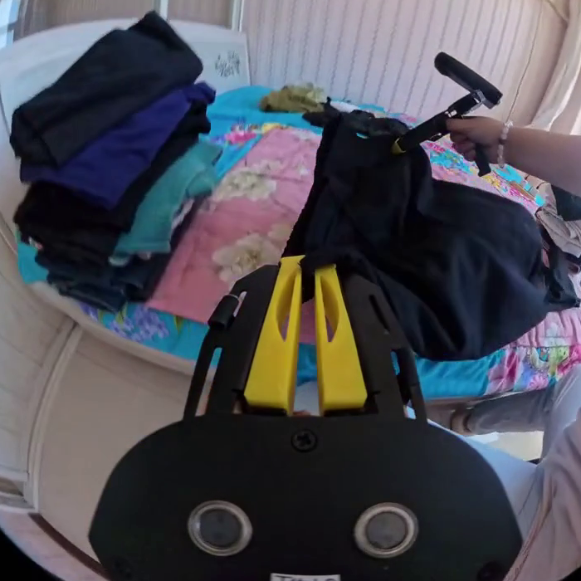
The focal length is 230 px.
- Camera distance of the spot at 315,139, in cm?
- 79.5 cm
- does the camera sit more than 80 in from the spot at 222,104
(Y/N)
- N
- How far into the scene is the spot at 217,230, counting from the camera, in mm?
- 445 mm
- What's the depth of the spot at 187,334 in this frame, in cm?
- 38.0 cm
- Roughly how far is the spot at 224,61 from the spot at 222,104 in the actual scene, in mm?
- 473 mm
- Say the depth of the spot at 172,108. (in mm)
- 256 mm
